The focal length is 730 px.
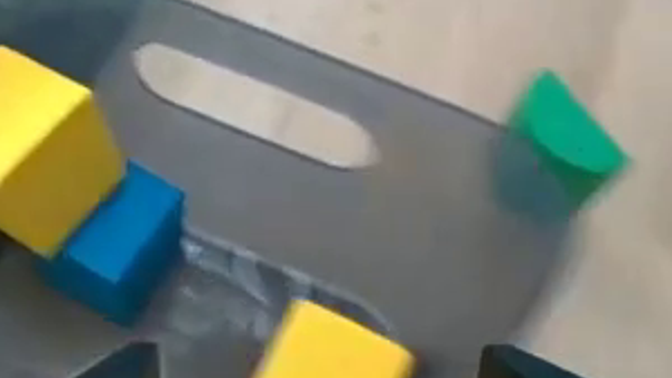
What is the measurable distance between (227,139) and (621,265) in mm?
129

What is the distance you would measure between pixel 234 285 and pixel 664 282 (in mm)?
133

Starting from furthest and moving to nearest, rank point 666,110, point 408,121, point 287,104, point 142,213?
point 666,110, point 287,104, point 142,213, point 408,121

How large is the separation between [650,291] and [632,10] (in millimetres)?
117

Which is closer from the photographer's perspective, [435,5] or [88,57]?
[88,57]

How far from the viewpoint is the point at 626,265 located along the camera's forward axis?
9.22 inches

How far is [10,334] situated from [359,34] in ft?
0.506

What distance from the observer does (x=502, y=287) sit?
223mm

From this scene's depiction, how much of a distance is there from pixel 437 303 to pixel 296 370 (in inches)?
2.58

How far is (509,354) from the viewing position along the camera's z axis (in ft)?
0.330

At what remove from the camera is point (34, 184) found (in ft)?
0.487

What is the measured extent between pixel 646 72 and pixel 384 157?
6.10 inches

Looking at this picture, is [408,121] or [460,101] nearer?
[408,121]

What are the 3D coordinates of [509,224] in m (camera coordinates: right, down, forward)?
(0.053, 0.011, 0.230)

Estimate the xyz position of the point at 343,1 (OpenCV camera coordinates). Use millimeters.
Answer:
(2, -67, 270)

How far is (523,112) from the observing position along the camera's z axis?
22.2cm

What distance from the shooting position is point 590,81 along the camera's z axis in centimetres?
27.1

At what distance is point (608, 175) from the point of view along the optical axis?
0.709 ft

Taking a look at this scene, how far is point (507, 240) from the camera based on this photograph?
230mm

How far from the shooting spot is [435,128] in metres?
0.152

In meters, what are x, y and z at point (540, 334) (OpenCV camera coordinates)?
(0.060, 0.043, 0.217)

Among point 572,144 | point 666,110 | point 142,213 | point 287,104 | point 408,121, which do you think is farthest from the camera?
point 666,110

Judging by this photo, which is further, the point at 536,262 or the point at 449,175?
the point at 536,262
